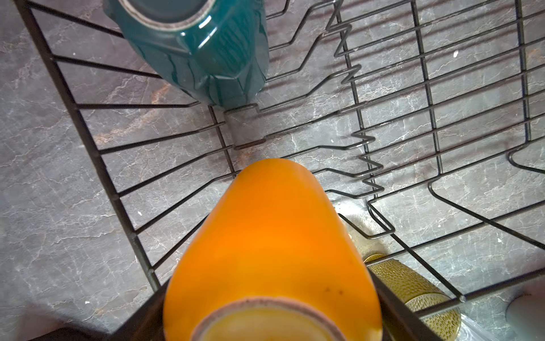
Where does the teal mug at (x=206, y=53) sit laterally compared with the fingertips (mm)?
30 millimeters to the left

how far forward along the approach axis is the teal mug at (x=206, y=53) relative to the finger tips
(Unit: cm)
3.9 centimeters

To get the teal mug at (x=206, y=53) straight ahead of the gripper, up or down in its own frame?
up

